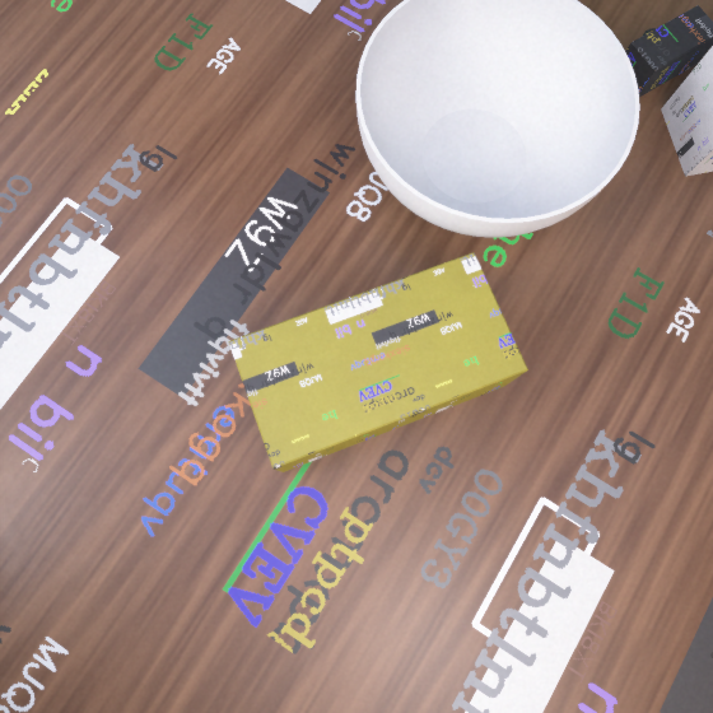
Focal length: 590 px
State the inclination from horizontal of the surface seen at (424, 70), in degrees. 45 degrees
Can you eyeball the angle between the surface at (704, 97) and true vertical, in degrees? 0 degrees
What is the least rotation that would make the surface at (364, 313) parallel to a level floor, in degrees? 0 degrees
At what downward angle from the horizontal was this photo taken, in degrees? 77 degrees
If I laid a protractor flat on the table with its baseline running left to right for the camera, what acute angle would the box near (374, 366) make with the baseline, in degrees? 21 degrees
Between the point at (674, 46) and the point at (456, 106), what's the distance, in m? 0.13 metres
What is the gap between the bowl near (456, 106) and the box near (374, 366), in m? 0.01 metres
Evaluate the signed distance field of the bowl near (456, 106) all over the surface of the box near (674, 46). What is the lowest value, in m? 0.04 metres
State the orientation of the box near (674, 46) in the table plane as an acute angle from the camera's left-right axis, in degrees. 32 degrees
